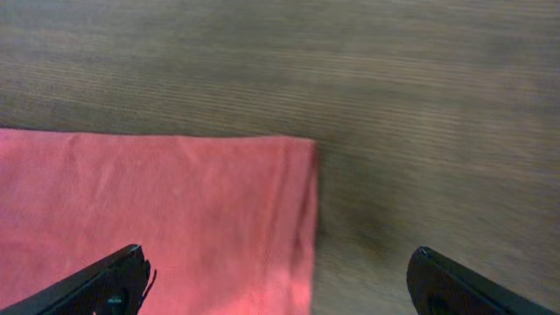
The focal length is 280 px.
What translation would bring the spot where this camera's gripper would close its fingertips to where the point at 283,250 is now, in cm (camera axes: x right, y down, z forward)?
(0.3, 1.5, 5.7)

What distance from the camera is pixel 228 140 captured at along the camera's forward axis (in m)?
0.179

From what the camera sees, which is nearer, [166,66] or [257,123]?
[257,123]

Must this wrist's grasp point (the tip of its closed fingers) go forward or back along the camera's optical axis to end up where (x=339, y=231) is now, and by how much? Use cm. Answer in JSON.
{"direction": "forward", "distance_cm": 5.7}

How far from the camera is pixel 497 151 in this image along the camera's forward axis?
154 mm

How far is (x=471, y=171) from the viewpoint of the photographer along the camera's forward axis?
0.153 meters

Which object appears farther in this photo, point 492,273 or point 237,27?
point 237,27

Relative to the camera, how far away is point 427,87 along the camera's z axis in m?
0.172

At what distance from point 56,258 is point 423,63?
25.5 centimetres

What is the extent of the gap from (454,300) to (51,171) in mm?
233

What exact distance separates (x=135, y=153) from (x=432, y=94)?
191 millimetres

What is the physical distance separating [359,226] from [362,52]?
4.43 inches

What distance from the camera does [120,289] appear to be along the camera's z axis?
79 mm

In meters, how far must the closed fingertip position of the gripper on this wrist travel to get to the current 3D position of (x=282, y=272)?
0.059

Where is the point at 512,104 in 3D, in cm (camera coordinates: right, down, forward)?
(13.5, -3.0, 16.2)

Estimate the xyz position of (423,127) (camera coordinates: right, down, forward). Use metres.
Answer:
(0.085, -0.017, 0.164)

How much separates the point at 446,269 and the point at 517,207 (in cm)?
10.3

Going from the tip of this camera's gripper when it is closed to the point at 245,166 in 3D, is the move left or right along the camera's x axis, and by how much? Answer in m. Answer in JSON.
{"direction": "left", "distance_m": 0.019}

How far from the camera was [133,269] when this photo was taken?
8.7 cm

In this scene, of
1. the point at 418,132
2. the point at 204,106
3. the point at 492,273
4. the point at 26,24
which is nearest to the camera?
the point at 492,273

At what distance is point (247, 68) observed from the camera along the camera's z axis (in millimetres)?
195

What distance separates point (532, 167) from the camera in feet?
0.488

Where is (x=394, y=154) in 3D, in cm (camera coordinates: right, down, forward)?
(6.7, -0.1, 16.1)

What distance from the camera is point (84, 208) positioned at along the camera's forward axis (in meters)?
0.178

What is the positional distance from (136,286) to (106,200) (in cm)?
11.0

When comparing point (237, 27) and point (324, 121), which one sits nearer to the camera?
point (324, 121)

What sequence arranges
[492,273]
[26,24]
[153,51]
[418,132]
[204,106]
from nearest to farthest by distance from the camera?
[492,273] < [418,132] < [204,106] < [153,51] < [26,24]
